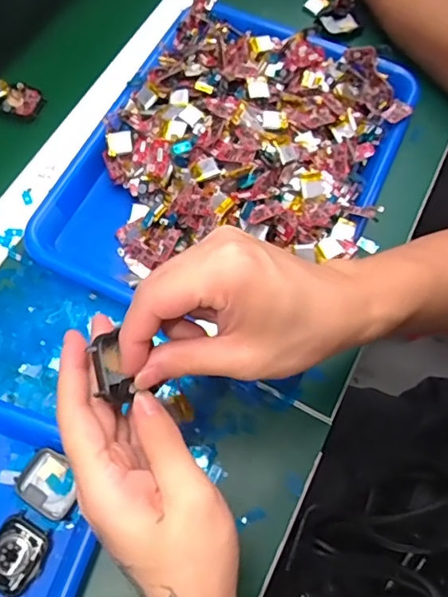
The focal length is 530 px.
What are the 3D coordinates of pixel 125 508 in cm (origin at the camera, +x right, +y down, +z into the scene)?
(-4.4, 9.4, 23.8)

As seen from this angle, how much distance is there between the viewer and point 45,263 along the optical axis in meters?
0.415

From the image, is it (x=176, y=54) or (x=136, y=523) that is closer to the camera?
(x=136, y=523)

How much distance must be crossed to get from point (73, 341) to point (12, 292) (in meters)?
0.189

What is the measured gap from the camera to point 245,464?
391 mm

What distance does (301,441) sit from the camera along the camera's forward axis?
401 millimetres

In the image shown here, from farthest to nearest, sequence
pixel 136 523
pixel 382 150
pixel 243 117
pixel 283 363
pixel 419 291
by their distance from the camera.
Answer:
pixel 382 150, pixel 243 117, pixel 419 291, pixel 283 363, pixel 136 523

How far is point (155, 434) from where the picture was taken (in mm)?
266

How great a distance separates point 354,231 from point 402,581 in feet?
0.856

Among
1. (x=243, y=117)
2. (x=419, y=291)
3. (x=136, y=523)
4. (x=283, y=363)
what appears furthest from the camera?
(x=243, y=117)

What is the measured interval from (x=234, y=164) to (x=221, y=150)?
16 mm

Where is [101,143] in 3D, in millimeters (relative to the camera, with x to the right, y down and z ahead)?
(-108, -136, 451)

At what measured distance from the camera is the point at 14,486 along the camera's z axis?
36.4 cm

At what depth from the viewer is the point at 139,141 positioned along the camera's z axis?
45.0 cm

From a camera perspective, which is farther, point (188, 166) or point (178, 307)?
point (188, 166)

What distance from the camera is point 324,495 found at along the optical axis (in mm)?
453

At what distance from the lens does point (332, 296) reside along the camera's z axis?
10.78 inches

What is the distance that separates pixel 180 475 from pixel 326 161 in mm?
300

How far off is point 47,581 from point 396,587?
0.252 metres

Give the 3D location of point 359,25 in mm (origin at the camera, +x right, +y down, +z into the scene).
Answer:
(142, -286, 554)

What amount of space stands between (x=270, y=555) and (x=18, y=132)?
1.405 ft

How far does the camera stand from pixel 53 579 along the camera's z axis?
0.355 m

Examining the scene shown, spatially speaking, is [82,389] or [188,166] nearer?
[82,389]
